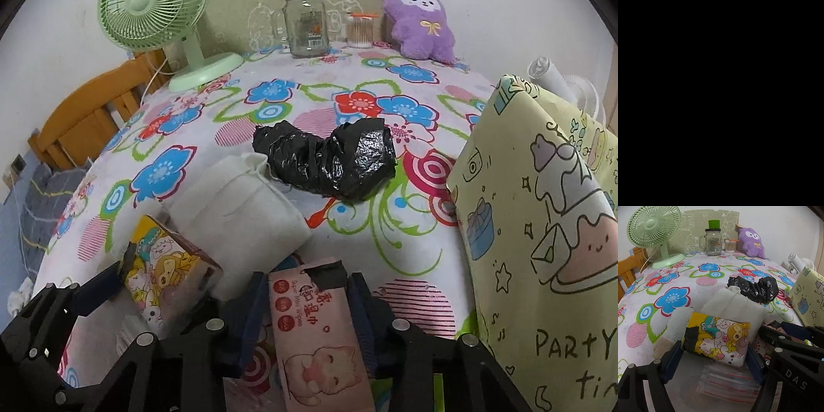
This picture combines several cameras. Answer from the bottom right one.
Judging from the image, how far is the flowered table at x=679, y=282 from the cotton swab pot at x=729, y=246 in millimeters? 385 mm
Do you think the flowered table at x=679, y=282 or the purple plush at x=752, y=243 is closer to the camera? the flowered table
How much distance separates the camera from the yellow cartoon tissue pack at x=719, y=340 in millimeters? 98 mm
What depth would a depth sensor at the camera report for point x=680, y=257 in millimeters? 382 mm
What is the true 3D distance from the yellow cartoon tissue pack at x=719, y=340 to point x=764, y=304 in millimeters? 133 mm
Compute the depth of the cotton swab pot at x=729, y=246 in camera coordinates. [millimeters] 457 mm
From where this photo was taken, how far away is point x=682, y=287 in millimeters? 217 mm
